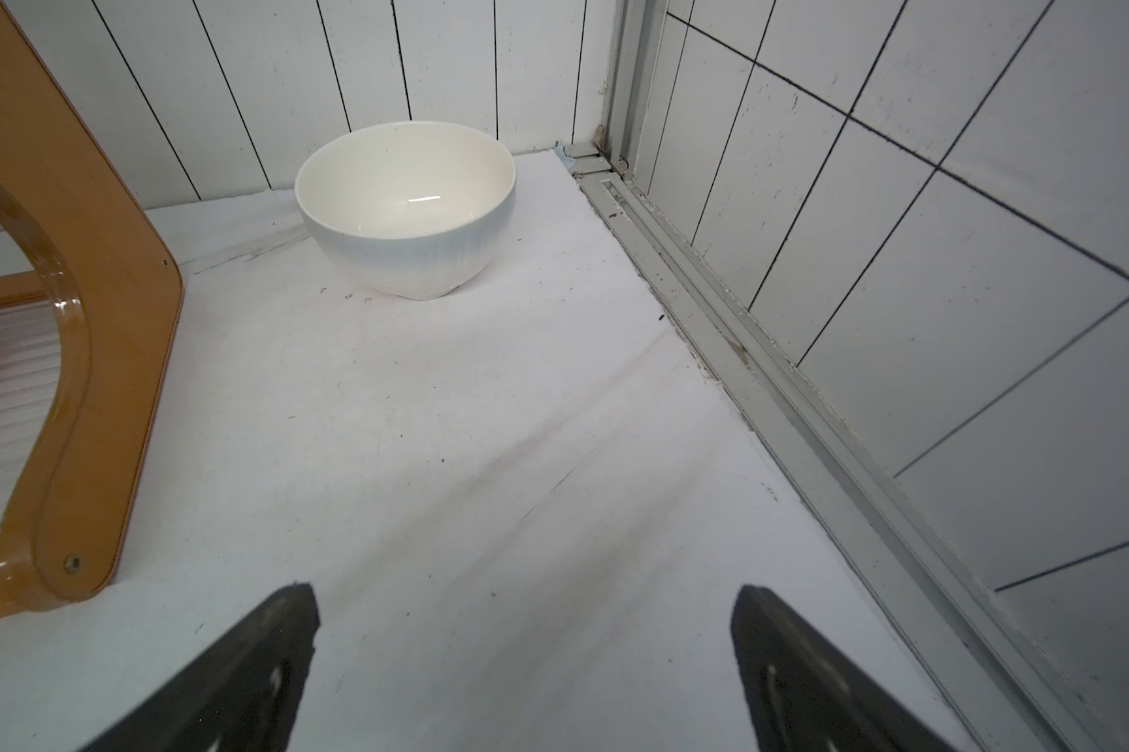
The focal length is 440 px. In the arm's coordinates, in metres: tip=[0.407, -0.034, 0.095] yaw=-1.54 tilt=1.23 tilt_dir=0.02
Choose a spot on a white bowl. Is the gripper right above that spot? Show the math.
White bowl: at (404, 190)
Spot straight below the gripper: (525, 687)
Offset right in the picture ≈ -0.082 m
Offset up in the picture ≈ 0.247 m
Picture right, in the arm's axes = (cos(yaw), sin(yaw)) = (cos(-1.54), sin(-1.54)) = (0.031, -1.000)
Picture up, in the arm's axes = (-sin(yaw), cos(yaw)) = (1.000, 0.031)
Move = offset right × picture right + offset up × picture up = -0.082 × (0.031, -1.000) + 0.247 × (1.000, 0.031) = (0.244, 0.090) m
Target = tip + move = (0.407, -0.034) + (0.244, 0.090) = (0.651, 0.056) m
Length of the move = √(0.244² + 0.090²) = 0.260 m
Lined up (within 0.02 m)? 0.260 ≥ 0.02, so no
